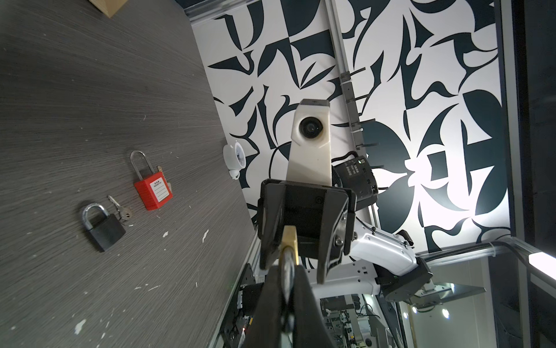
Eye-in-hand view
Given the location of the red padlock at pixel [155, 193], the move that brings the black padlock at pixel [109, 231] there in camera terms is 0.01 metres to the right, 0.03 metres up and 0.07 metres forward.
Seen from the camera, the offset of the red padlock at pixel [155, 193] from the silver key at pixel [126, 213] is 0.02 metres to the right, 0.02 metres up and 0.03 metres forward.
